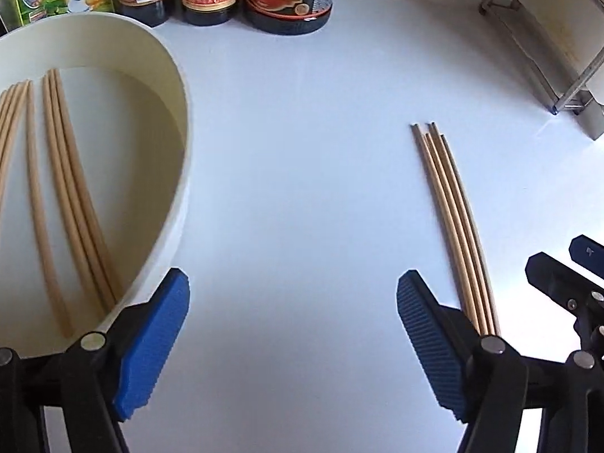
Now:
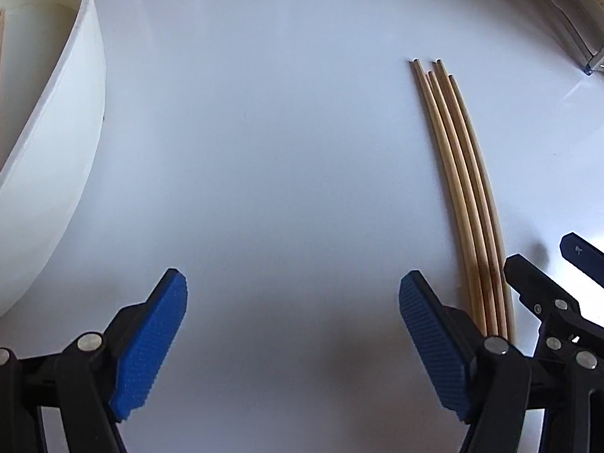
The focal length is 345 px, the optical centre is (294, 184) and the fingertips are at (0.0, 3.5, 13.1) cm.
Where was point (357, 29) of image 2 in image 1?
[369, 99]
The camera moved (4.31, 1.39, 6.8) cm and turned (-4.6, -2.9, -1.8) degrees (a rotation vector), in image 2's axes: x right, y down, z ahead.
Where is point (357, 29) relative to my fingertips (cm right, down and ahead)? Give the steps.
In image 1: (369, 99)
Lens distortion: too large to triangulate
Estimated depth: about 23.7 cm
Right of the camera: about 4.8 cm
Down from the camera: about -11.6 cm
Offset = (right, down, depth) - fingertips = (4.8, -11.6, 23.7) - (0.0, 3.5, 13.1) = (4.8, -15.1, 10.6) cm
Would the fingertips close on that exact spot? no
